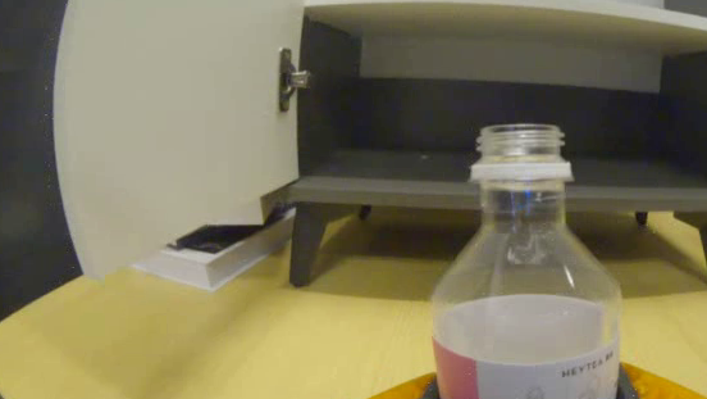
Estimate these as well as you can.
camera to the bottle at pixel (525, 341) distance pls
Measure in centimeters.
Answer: I'd say 9.5 centimeters.
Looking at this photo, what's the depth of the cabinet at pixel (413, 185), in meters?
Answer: About 0.399 meters.
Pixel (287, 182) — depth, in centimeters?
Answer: Somewhere near 41.2 centimeters.
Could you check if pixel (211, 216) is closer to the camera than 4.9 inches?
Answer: No
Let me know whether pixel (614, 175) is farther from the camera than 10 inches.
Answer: Yes
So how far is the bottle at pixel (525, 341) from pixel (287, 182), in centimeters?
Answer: It comes to 34.1 centimeters.
